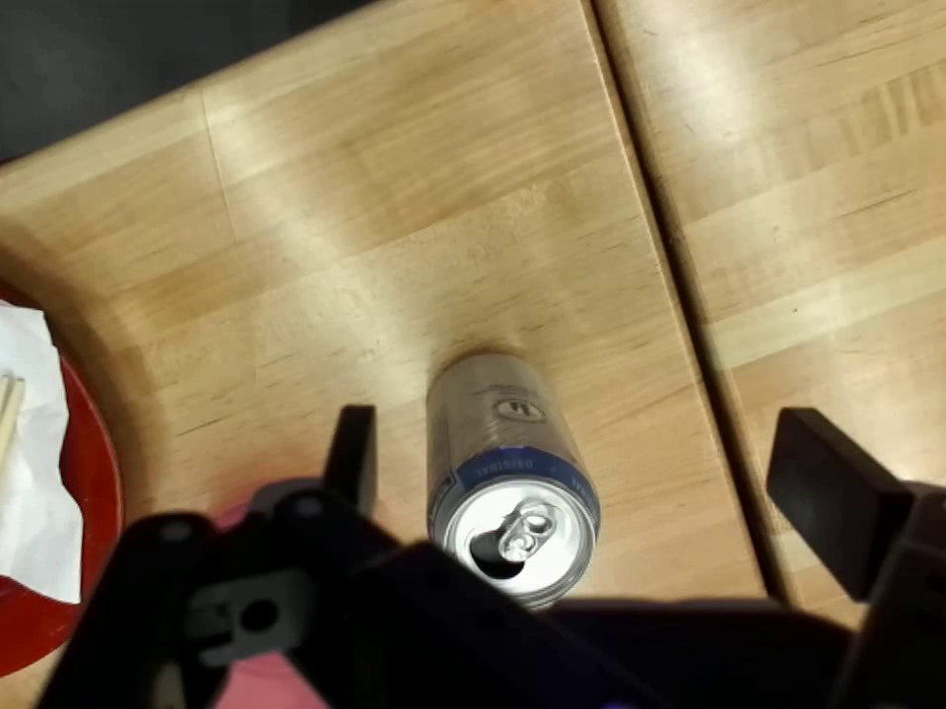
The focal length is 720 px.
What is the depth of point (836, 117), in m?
0.330
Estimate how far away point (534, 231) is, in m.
0.344
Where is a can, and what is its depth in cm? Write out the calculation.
Position in the image: (514, 503)
Endpoints: (428, 480), (589, 480)
Apparent size = 589 - 428 = 161 px
Physical size ≈ 6.1 cm
Depth = focal length × physical size / apparent size = 720 × 6.1 / 161 = 27.3 cm
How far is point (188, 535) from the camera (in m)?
0.104
